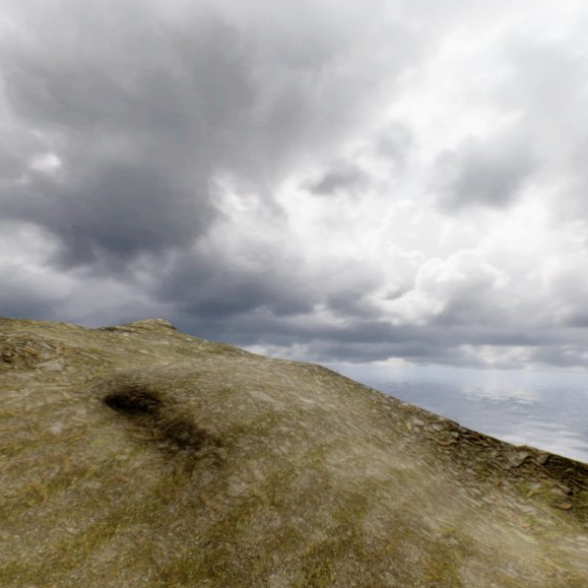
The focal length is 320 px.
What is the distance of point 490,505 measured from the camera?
21036mm

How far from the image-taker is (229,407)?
17.3m

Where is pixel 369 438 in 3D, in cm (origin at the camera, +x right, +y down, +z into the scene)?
(520, 1013, 2221)

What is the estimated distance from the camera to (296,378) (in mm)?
31498

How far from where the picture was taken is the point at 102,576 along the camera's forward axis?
8.64 metres

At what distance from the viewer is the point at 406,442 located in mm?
25709

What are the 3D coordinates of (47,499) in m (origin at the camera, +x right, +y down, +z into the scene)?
(-8.40, 7.06, 10.90)

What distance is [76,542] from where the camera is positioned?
952 centimetres

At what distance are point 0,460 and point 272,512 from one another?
1050cm

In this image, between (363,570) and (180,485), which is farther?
(180,485)

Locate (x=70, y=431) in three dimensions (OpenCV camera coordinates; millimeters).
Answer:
(-10239, 6389, 14747)

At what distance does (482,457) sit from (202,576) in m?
26.1

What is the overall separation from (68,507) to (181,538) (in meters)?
4.13

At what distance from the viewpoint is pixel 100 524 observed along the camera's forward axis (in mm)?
10240

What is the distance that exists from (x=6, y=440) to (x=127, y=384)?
6966mm

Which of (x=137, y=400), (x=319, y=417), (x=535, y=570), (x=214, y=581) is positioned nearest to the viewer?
(x=214, y=581)

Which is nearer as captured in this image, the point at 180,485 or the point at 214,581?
the point at 214,581

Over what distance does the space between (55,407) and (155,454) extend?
6.99m

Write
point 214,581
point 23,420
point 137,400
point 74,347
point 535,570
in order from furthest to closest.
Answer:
point 74,347, point 137,400, point 23,420, point 535,570, point 214,581

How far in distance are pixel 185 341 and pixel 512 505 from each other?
131 ft

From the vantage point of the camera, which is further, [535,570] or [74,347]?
[74,347]

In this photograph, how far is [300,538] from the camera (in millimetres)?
10254

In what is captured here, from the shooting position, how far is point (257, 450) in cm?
1448
